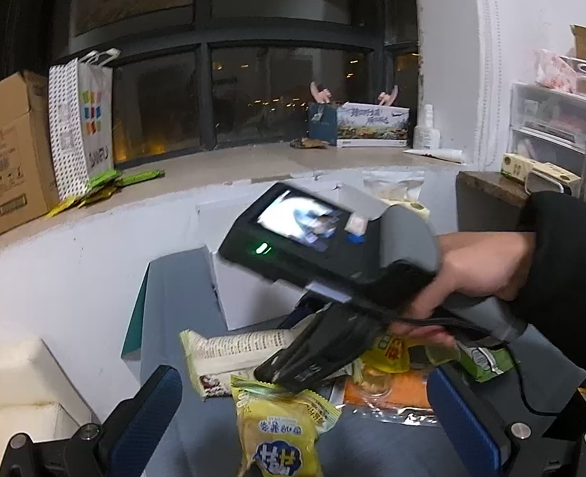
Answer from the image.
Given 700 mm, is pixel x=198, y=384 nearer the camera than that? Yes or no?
Yes.
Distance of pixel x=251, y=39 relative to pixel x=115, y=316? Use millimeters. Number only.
992
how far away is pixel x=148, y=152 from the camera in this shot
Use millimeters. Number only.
994
